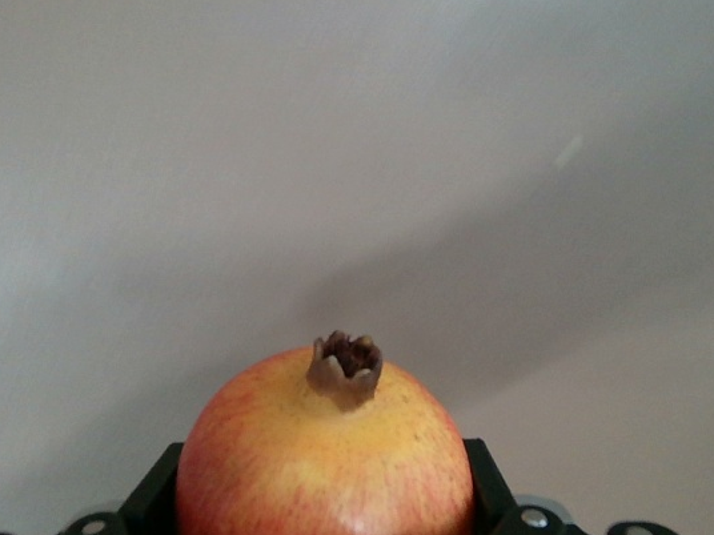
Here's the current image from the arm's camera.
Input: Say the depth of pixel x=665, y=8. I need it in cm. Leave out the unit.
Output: 19.9
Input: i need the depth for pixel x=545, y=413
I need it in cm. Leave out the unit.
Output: 23.6
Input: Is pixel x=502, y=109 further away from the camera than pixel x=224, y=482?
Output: Yes
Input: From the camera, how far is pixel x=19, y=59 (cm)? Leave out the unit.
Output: 19.1
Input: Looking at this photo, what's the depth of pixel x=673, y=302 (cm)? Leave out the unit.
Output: 22.7
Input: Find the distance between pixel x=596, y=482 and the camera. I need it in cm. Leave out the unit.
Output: 24.5
